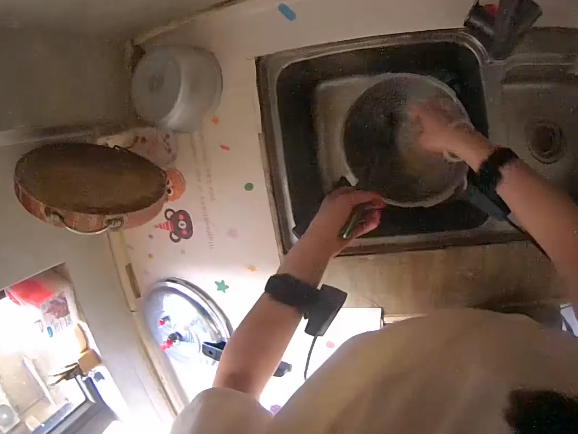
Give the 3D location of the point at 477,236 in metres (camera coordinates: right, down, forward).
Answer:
(0.299, 0.035, 0.490)

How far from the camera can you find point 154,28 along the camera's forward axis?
561mm

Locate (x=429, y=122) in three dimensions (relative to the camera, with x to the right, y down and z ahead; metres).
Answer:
(0.207, -0.141, 0.466)

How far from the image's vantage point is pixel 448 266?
19.95 inches

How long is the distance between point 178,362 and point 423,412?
29.51 inches

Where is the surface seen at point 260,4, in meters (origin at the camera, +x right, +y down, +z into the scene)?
(-0.062, -0.362, 0.511)

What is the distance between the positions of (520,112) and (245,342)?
719mm

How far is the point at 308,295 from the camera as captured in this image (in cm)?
43.4

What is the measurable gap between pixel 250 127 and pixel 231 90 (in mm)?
77

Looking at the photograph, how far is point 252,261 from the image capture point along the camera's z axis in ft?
2.133

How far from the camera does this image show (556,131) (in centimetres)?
58.4

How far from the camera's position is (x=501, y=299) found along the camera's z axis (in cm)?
48.5

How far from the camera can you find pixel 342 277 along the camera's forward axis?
58.3cm

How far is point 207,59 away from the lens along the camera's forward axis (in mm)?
556

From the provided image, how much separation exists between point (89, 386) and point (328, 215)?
2.543ft

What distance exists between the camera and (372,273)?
0.558m
